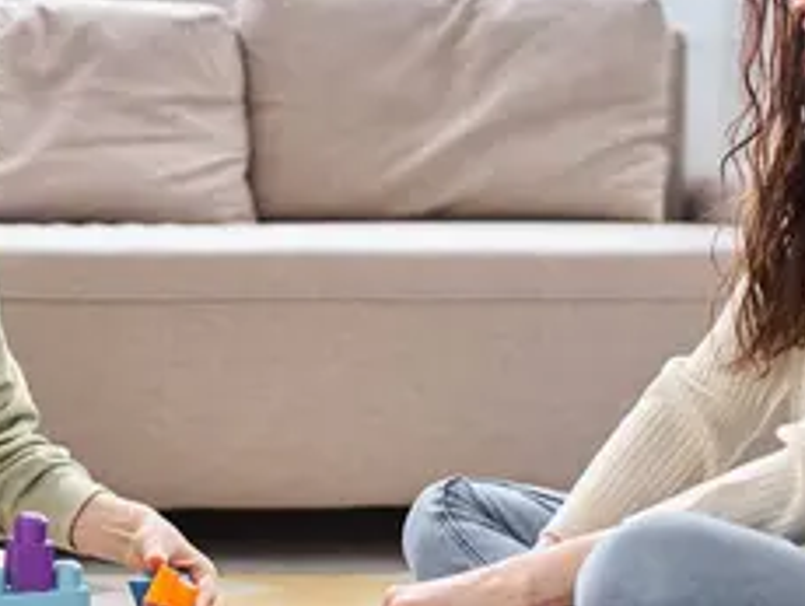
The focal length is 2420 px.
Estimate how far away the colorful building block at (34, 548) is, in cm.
185.8
